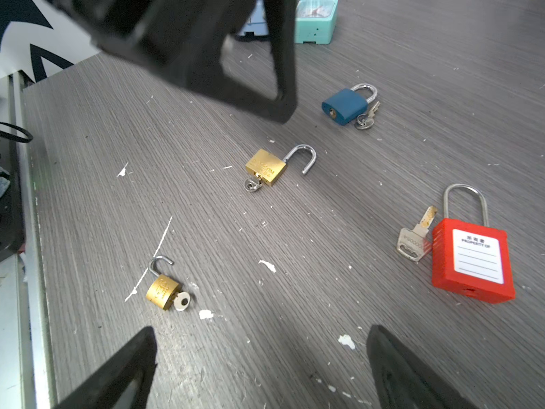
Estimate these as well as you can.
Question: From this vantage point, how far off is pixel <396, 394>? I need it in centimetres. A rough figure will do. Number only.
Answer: 8

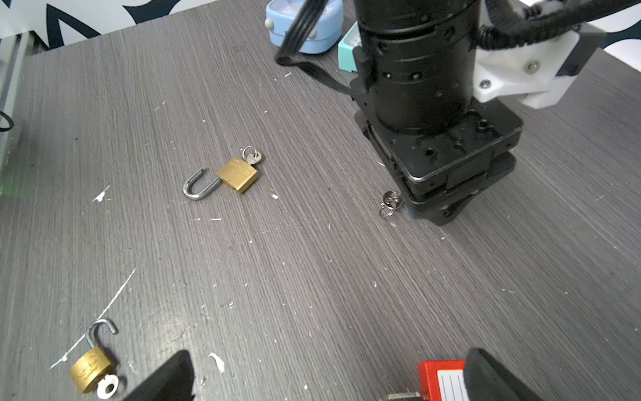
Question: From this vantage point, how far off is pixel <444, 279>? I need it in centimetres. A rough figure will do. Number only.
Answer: 22

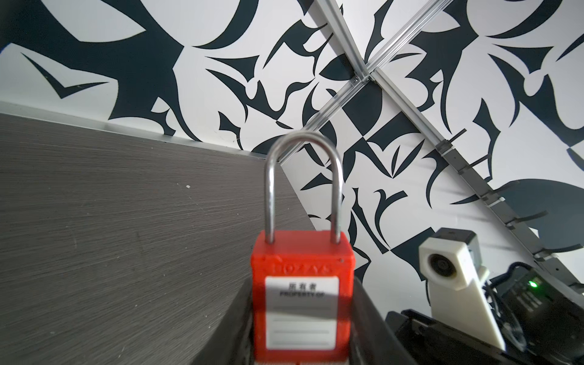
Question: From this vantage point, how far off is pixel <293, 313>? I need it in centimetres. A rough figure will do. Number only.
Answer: 8

